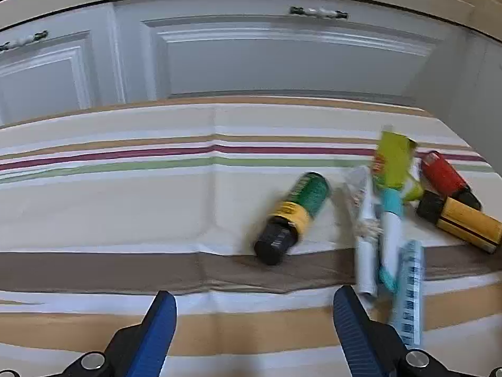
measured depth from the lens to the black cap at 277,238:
0.17 meters
